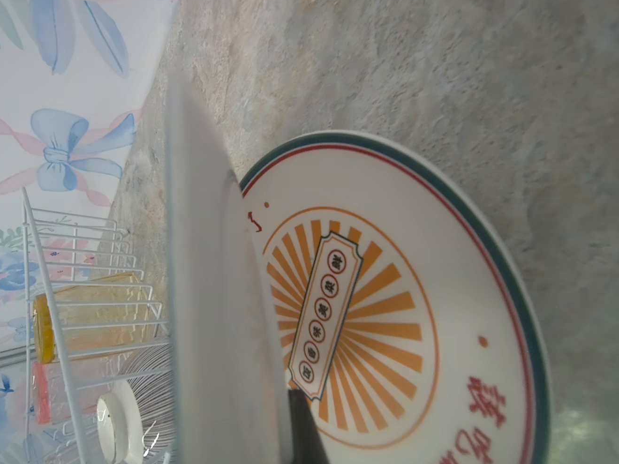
[request] In this photo, does the spot at (490, 82) lie less than 6 cm from the point the shot was taken from?
[reply] no
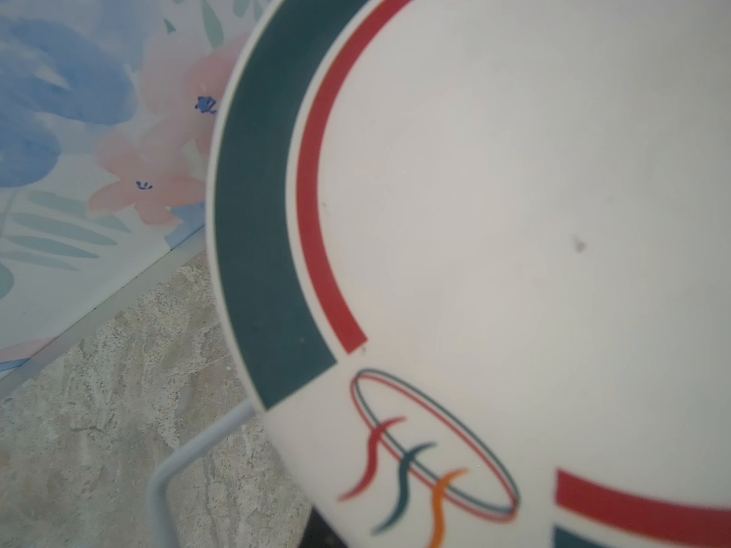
[request] In this photo, does the spot at (109, 302) lie less than 10 cm from the point the shot was taken from?
[reply] no
